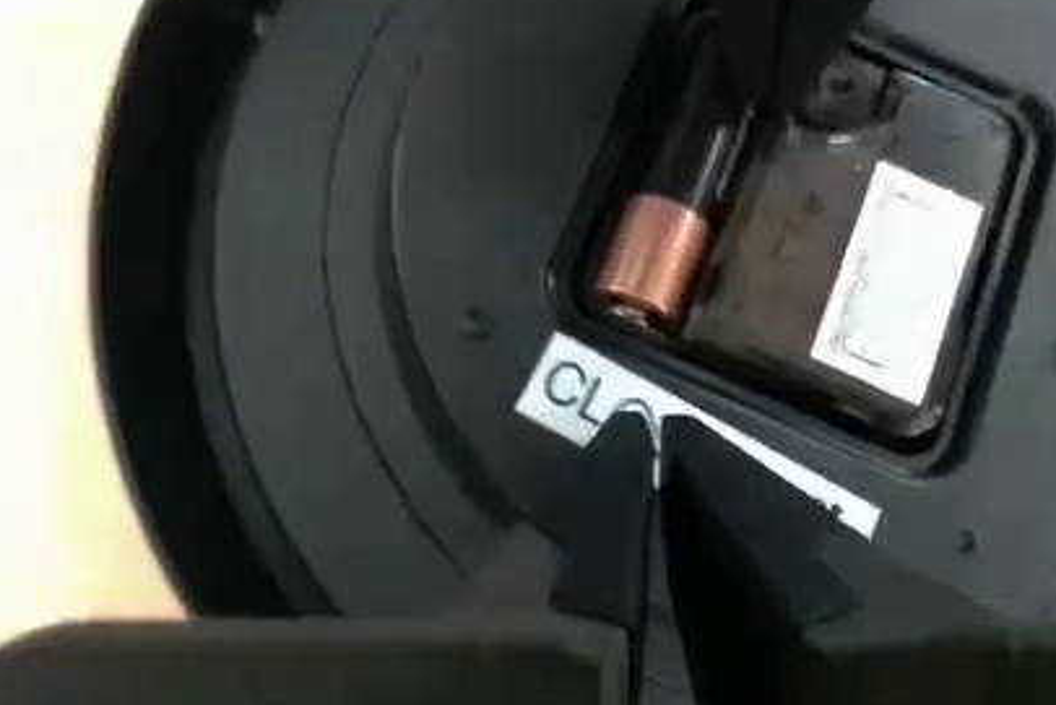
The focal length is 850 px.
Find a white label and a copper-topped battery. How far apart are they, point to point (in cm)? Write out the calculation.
White label: at (885, 316), depth ≈ 15.8 cm
Copper-topped battery: at (661, 240), depth ≈ 15.3 cm
Offset in the image plane ≈ 4.5 cm
Depth offset = 15.8 − 15.3 = 0.5 cm
Straight-line distance = √(offset in the image plane² + depth offset²) = √(4.5² + 0.5²) = 4.5 cm
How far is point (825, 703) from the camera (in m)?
0.053
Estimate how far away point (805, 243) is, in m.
0.159
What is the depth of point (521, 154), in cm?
16.3
